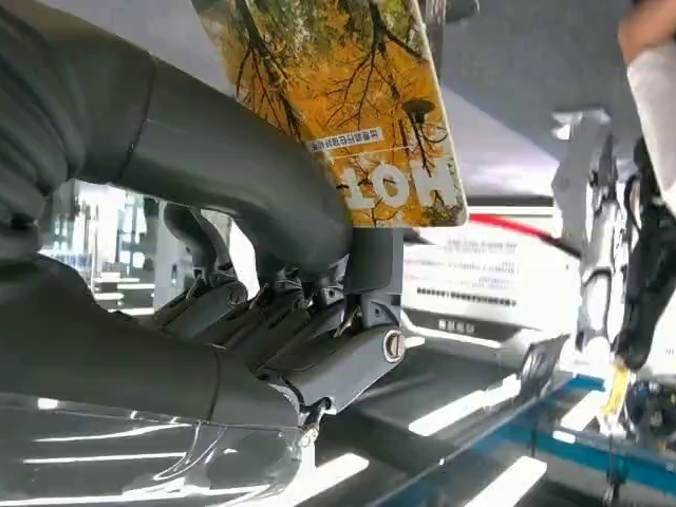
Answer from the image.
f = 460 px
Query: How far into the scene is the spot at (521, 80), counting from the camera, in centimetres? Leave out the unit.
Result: 258.3
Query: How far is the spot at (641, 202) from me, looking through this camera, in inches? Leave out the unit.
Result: 63.3
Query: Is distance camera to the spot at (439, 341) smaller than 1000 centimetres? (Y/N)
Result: Y
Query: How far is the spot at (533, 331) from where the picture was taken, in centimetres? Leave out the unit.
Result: 658.3
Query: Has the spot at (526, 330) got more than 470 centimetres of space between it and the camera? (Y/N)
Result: Y
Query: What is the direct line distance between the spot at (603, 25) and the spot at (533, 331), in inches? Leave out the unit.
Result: 213.8
